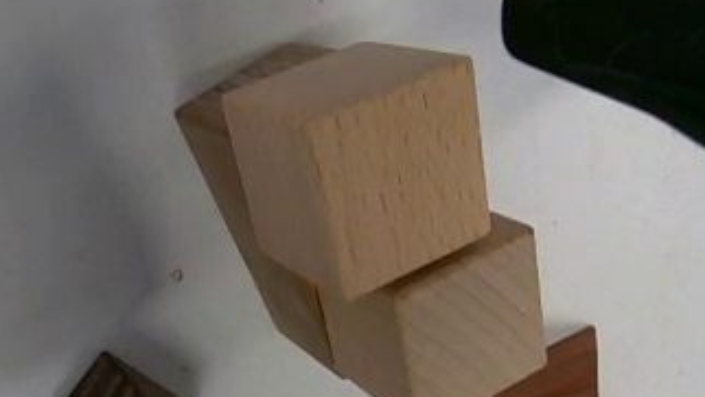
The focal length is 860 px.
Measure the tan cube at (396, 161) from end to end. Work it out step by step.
Real size ≈ 3.9 cm
Edge pixels: (248, 198), (477, 141)
Size in pixels = √((477 - 248)² + (198 - 141)²) = 236 px
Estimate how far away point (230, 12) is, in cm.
17.1
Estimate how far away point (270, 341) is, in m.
0.204
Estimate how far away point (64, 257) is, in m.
0.173
